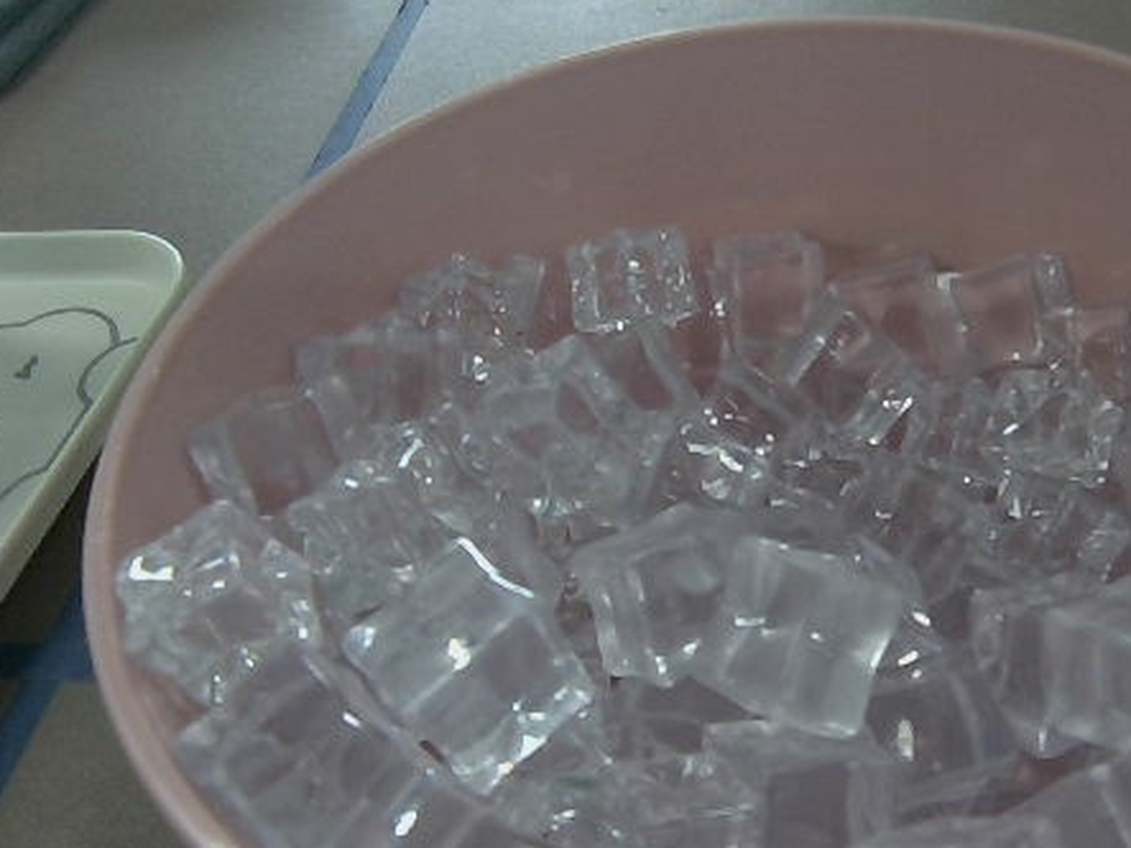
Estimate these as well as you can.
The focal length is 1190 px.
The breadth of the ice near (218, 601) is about 3 centimeters.
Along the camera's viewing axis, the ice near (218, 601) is 15 centimeters out.
